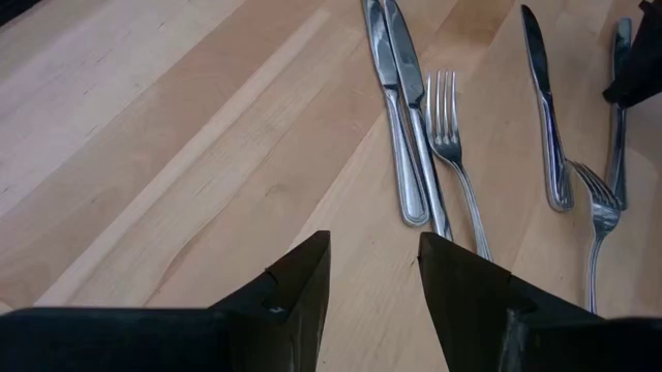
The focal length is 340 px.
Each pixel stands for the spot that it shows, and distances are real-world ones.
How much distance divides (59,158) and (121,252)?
7.1 cm

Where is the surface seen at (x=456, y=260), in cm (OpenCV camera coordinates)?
(2.9, 1.7, 8.0)

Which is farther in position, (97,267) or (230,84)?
(230,84)

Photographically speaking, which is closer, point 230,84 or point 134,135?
point 134,135

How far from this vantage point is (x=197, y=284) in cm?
19.4

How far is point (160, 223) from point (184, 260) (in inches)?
1.07

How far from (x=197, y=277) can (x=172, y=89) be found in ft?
0.43

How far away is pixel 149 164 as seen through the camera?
8.28 inches

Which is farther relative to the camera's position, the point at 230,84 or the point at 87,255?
the point at 230,84

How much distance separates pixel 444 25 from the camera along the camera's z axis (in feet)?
1.00

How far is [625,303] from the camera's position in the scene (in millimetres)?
246

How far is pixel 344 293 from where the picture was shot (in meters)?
0.21

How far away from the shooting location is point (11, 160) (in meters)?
0.20

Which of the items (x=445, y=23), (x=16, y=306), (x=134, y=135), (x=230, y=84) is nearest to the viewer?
(x=16, y=306)

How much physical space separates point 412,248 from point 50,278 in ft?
0.70

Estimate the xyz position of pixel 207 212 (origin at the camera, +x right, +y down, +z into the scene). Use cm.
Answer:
(-7.9, 1.4, 20.8)

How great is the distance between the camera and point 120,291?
0.18 meters

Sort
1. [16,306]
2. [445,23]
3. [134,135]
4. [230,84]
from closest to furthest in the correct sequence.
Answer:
1. [16,306]
2. [134,135]
3. [230,84]
4. [445,23]

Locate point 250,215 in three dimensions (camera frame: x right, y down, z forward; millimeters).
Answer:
(-53, 17, 213)

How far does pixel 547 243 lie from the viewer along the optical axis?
249 mm

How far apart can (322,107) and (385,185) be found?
74 mm

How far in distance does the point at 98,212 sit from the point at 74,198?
16mm

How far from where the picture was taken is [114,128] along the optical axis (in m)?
0.21
